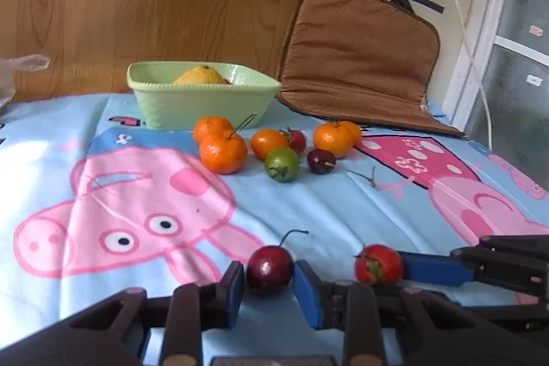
Tell me if the green tomato would slide into a 7 cm opening without touching the sides. Answer yes or no.
=> Yes.
distance camera the cartoon-pig cloth
=> It's 19.9 cm away.
how far away is the pale green bowl from the camera in this shot
=> Depth: 30.0 cm.
In this image, which is closer: the dark red cherry or the brown cushion?
=> Looks like the dark red cherry.
Depth comparison between the yellow citrus fruit and the green tomato: which is farther?
=> That's the yellow citrus fruit.
